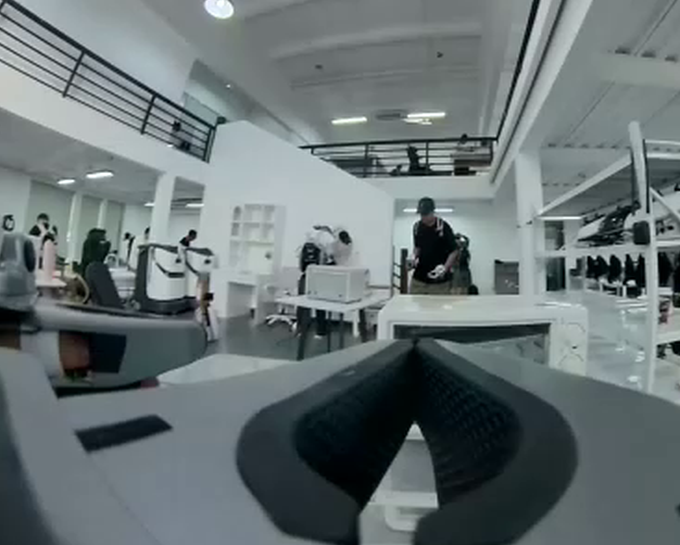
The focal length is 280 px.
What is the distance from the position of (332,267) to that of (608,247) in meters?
1.909

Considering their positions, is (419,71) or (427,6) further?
(419,71)

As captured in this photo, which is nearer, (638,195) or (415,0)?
(638,195)

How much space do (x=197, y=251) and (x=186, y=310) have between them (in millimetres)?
1000

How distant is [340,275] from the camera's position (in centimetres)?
223.9

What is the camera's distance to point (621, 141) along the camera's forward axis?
2056mm

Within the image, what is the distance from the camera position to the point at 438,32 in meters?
4.063

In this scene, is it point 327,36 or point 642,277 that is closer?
point 642,277

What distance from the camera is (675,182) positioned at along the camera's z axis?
2.807 ft

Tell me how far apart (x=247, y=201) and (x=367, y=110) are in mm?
4817

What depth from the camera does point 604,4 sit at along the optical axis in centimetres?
53.2

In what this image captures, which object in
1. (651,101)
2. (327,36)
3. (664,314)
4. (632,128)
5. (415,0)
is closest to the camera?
(632,128)

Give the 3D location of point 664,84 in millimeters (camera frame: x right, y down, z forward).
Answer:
(2277, -1246, 813)

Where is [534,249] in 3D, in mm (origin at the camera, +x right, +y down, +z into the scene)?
(2015, -162, 2474)

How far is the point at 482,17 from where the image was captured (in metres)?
3.419

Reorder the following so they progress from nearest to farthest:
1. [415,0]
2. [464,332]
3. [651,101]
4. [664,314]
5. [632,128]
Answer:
1. [464,332]
2. [632,128]
3. [664,314]
4. [651,101]
5. [415,0]

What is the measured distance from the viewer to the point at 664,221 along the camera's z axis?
673 mm

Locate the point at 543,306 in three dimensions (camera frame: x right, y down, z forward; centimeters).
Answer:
(39.4, 8.9, 46.9)

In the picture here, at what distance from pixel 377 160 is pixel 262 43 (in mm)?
3915

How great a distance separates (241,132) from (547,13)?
208.31 inches

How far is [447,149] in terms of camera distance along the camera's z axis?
537.4cm

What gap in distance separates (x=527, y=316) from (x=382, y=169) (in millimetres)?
5822

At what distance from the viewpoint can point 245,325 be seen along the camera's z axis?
433.6 centimetres
